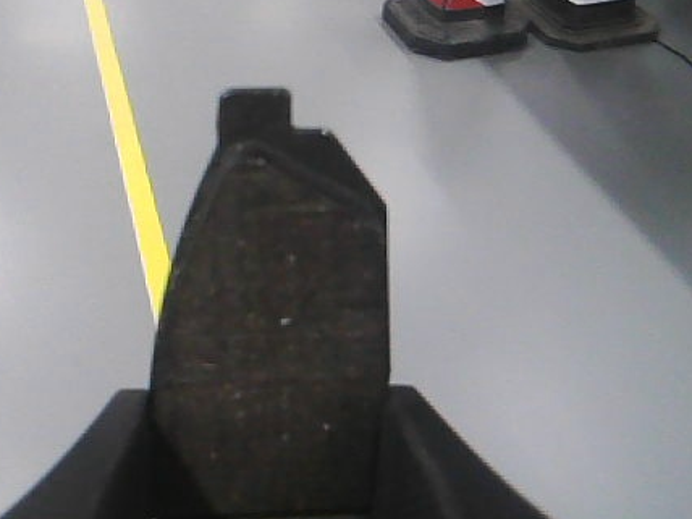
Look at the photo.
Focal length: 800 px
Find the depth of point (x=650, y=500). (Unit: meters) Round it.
roughly 1.27 meters
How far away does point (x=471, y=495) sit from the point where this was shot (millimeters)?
roughly 99 millimeters
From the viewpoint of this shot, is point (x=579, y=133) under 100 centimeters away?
no
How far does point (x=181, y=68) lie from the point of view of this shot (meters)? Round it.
roughly 2.11 meters
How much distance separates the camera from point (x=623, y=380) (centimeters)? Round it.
roughly 144 centimeters
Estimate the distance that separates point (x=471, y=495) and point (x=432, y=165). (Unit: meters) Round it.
roughly 1.79 meters
